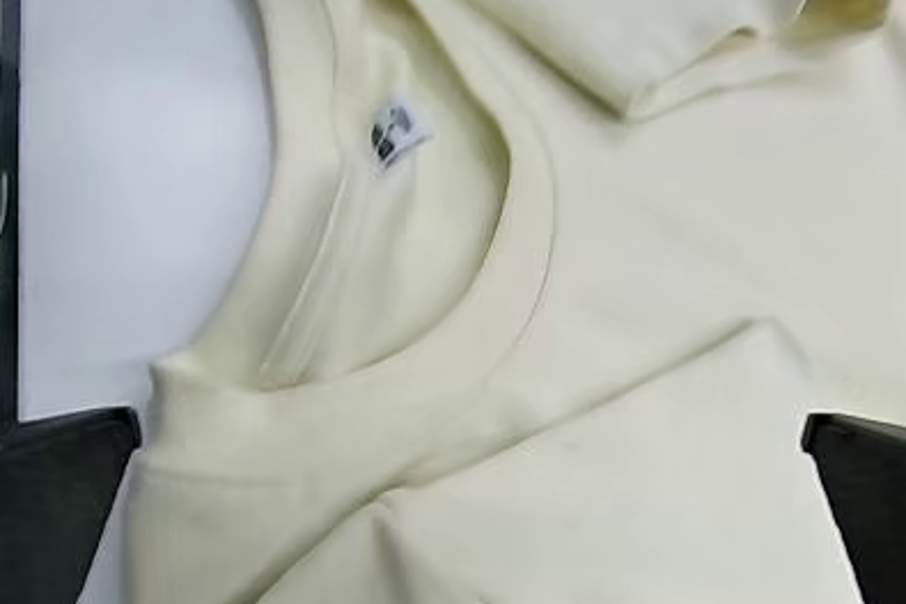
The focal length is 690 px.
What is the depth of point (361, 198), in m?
0.195
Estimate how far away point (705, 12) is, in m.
0.252
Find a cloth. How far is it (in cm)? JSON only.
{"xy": [654, 173], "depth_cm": 23.1}
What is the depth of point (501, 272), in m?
0.200
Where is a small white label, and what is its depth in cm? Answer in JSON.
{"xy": [400, 132], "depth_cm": 20.5}
